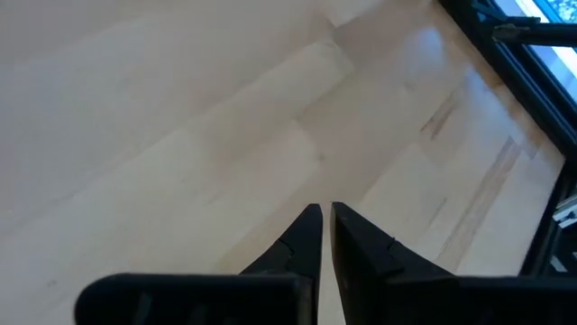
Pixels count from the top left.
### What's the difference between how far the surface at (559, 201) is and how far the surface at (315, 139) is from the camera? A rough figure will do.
11 cm behind.

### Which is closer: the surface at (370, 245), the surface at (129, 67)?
I'd say the surface at (370, 245).

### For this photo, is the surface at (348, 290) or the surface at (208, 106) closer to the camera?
That's the surface at (348, 290).

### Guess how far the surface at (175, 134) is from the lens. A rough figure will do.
It's roughly 22 cm from the lens.

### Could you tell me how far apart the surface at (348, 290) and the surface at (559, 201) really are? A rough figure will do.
They're about 44 cm apart.

